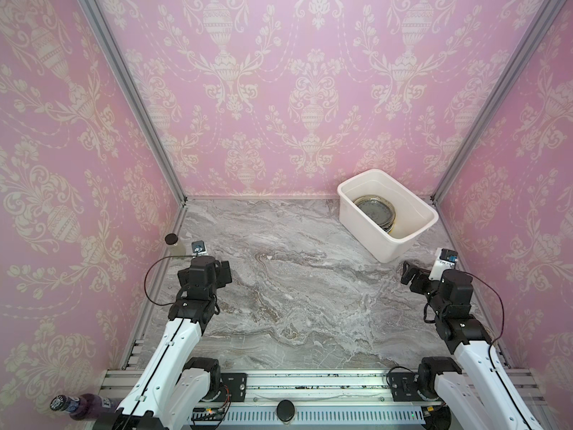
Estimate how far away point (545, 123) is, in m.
0.742
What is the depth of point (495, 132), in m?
0.923
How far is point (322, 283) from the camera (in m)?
0.964
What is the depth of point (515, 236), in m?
0.836
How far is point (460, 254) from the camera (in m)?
1.101
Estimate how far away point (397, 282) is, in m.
0.972
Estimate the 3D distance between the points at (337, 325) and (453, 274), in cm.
40.4
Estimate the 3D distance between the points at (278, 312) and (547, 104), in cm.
99.7
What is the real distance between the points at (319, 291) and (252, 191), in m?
0.578
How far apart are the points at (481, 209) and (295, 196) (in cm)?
75.5
